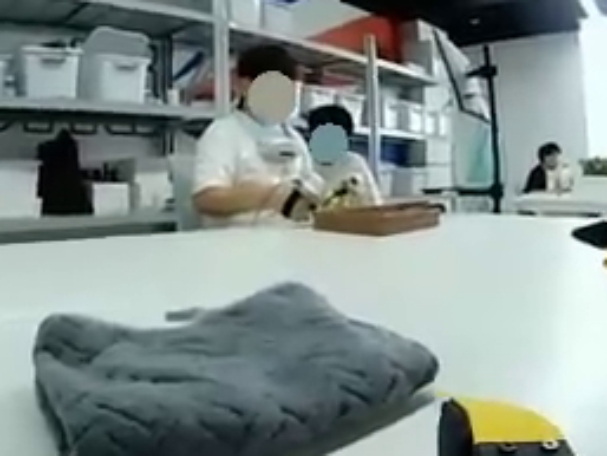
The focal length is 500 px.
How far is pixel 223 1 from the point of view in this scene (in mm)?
2738

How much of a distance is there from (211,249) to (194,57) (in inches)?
102.22

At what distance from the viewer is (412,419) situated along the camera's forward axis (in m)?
0.32

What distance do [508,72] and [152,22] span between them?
13.811ft

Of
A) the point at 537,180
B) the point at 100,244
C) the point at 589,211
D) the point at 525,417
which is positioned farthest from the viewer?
the point at 537,180

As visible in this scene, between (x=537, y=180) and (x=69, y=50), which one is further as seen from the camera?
(x=537, y=180)

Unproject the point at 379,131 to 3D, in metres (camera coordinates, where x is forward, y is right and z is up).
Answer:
(3.827, 0.608, 0.731)

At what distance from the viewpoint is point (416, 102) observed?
4.91 metres

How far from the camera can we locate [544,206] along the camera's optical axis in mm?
3249

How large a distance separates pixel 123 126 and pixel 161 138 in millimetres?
287

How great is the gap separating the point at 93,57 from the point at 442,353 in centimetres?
233.7

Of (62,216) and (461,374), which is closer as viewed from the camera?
(461,374)

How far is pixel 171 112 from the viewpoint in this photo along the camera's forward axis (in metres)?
2.53

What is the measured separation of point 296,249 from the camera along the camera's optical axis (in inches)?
42.34

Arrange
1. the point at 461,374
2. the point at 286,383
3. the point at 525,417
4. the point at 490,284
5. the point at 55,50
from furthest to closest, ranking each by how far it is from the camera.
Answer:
the point at 55,50
the point at 490,284
the point at 461,374
the point at 286,383
the point at 525,417

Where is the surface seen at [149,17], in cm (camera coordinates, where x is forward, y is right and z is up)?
(261.5, -84.7, 122.5)

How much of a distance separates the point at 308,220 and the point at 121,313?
106.2cm

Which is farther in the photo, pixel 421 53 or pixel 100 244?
pixel 421 53

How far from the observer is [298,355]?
338mm

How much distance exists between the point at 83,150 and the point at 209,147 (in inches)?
59.89

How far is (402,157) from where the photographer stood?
4.70 metres

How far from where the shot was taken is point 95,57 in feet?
7.30

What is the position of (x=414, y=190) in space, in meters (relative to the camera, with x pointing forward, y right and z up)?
(4.418, 1.010, 0.319)
